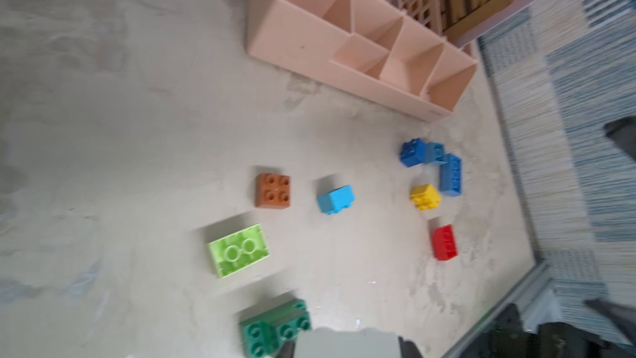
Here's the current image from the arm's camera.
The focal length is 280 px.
Relative to the blue brick seen at 450,168, does the green brick seen at 242,248 belong to the background or the foreground of the shot?
the foreground
If a bug swapped left and right in a detector, which object would it wrongly call the left one, the yellow brick seen at 425,195 or the green brick seen at 242,248?
the yellow brick
Assuming identical actual sizes, which would cover fewer pixels: the green brick seen at 242,248 or the yellow brick seen at 425,195?
the yellow brick
If y grows downward from the top of the photo, does the blue brick seen at 450,168 have a bigger y than the green brick seen at 242,248?
no
Tapping the green brick seen at 242,248 on its right side as the camera sees it: will that move the green brick seen at 242,248 away from the blue brick seen at 450,168?
yes
Rejecting the object shown lower in the frame, which of the green brick seen at 242,248 or the blue brick seen at 450,168 would be chosen?
the blue brick
